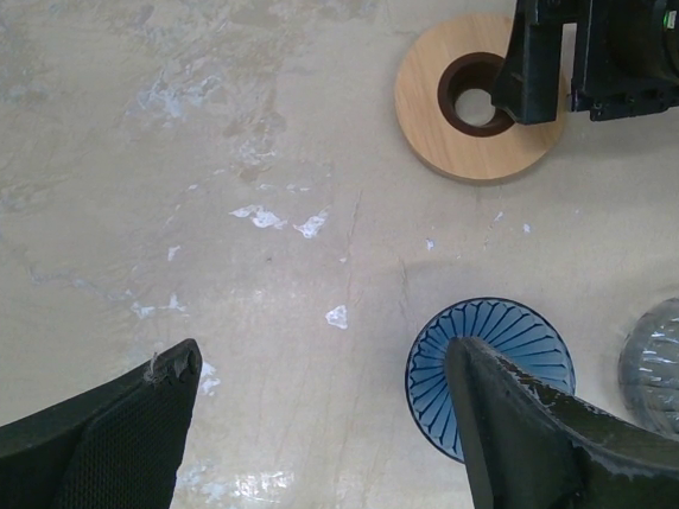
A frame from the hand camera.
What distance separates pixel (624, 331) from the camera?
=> Roughly 353 millimeters.
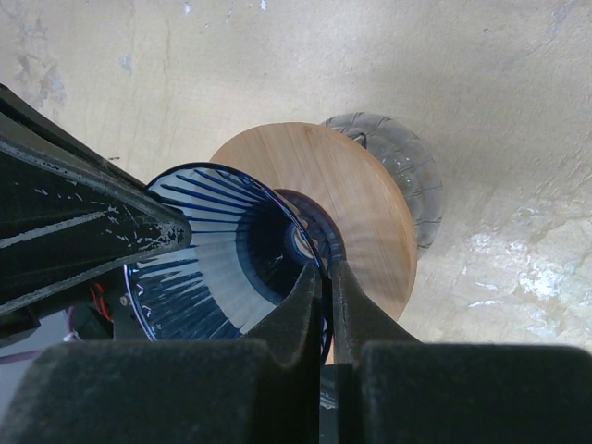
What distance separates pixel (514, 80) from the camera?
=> Roughly 216 millimeters.
